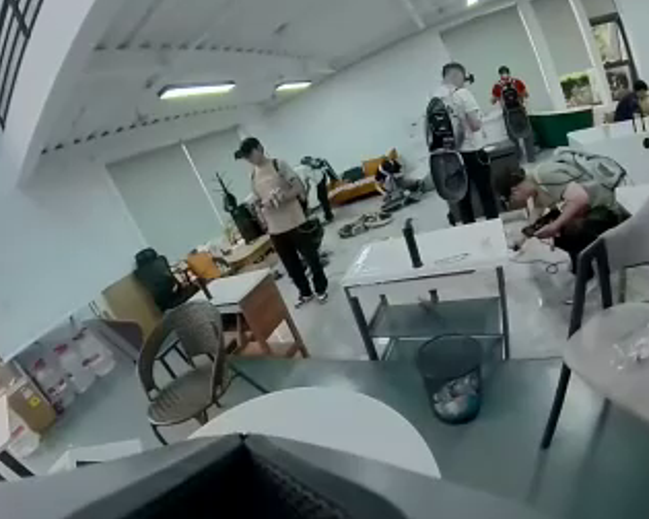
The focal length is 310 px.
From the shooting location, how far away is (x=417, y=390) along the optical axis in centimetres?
135.2

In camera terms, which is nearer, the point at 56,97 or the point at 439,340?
the point at 439,340

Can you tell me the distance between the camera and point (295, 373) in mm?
1748

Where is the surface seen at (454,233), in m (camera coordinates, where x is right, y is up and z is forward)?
(0.604, 0.122, 1.458)

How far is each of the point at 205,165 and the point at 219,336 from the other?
15.858 ft

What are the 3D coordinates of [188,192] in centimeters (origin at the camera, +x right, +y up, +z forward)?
(-225.7, 118.0, 489.6)

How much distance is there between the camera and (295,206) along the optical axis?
3083 mm

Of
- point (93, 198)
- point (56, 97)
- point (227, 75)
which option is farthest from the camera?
point (227, 75)

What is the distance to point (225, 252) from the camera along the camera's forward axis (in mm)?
5082

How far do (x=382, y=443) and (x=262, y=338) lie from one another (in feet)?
5.338

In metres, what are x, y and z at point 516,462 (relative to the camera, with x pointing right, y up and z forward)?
(0.676, -0.648, 0.888)

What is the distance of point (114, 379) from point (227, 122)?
4.907 m

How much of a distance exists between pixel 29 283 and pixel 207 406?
10.935 feet

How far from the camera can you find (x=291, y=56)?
14.557ft

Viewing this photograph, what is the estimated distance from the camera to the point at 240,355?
2398 millimetres

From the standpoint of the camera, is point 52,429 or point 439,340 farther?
point 52,429

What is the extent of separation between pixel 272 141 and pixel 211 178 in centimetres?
185.0

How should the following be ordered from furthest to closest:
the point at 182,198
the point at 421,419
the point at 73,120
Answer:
the point at 182,198, the point at 73,120, the point at 421,419

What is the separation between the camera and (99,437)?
1.793 metres

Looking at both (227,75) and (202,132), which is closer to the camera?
(227,75)

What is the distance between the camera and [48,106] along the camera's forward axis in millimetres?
1727

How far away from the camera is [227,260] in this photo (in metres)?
4.480

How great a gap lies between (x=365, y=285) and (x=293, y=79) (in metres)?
4.617
